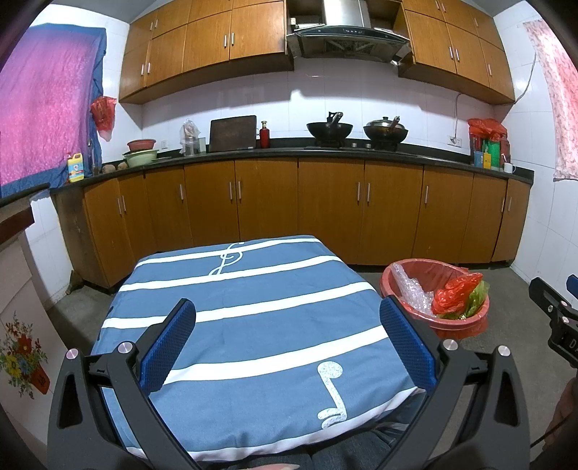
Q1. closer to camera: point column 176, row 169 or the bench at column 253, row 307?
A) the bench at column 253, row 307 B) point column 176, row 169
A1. A

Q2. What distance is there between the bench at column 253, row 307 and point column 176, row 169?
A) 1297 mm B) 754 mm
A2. A

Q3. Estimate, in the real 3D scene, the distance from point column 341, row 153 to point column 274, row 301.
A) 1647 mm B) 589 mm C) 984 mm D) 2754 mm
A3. C

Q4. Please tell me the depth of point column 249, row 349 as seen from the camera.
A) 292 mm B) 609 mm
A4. A

